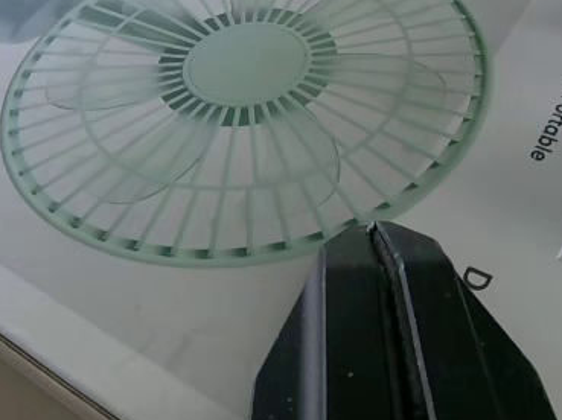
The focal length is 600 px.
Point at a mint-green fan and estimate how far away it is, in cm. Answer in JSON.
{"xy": [244, 101], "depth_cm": 12.7}
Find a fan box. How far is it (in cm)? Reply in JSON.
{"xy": [556, 152], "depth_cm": 11.4}
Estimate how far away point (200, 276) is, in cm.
10.0
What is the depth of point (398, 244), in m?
0.092
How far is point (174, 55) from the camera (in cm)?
13.8
